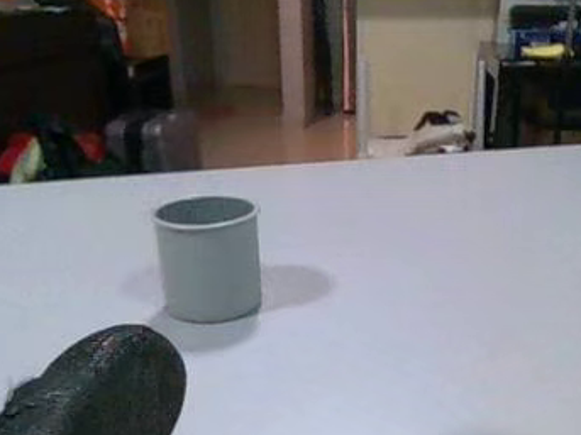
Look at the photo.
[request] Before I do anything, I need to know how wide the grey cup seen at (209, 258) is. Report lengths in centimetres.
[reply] Around 7 centimetres across.
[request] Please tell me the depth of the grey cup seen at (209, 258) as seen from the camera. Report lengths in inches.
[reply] Roughly 18 inches.
